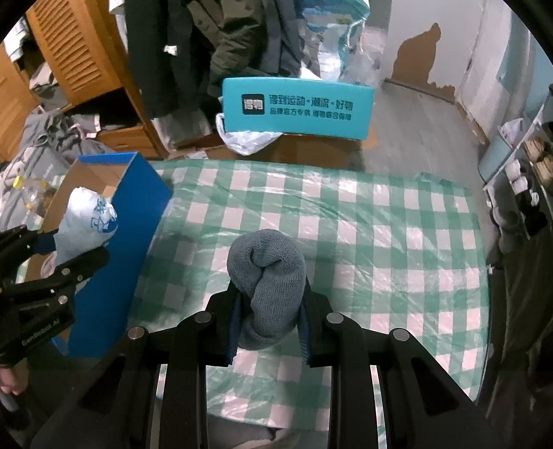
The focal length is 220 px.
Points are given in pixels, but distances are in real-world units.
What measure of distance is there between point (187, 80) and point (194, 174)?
0.31 m

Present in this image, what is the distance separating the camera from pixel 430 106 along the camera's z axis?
1064mm

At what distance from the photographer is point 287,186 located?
1.168 feet

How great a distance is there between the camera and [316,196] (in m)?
0.35

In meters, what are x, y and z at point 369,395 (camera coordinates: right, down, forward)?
(0.025, 0.046, 0.042)

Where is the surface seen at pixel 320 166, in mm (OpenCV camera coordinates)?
(127, -166, 610)

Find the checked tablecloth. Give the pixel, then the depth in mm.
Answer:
(387, 240), 317 mm

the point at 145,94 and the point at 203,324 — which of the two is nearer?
the point at 203,324

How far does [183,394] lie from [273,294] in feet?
0.19

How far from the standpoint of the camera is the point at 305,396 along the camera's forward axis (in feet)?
0.71

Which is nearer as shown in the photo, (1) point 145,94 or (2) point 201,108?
(1) point 145,94

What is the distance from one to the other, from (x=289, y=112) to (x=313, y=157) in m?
0.16

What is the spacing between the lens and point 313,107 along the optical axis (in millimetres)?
435

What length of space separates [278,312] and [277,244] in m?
0.03

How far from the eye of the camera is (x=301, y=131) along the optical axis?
48.2 centimetres

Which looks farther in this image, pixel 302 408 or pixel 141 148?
pixel 141 148

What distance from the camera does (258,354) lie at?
0.25m

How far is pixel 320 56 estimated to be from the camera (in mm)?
385
